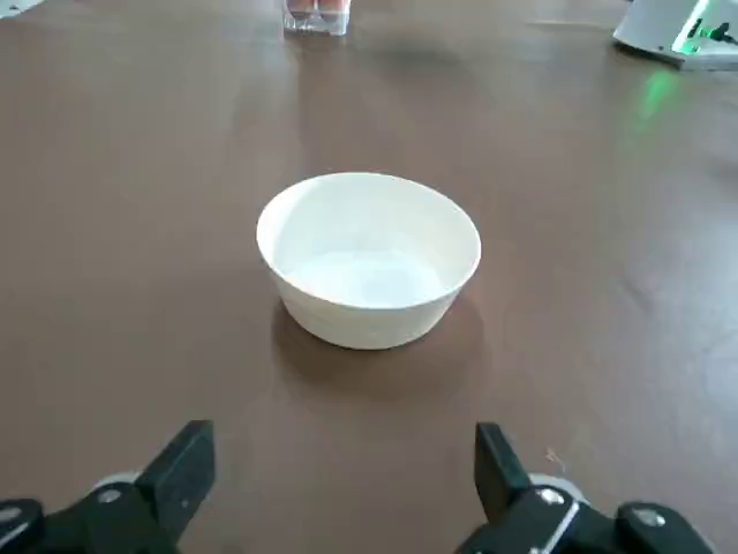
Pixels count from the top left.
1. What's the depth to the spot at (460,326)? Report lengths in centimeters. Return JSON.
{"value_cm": 26.1}
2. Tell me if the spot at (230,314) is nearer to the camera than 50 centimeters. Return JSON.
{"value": true}
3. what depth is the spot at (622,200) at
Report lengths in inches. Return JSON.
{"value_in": 15.0}
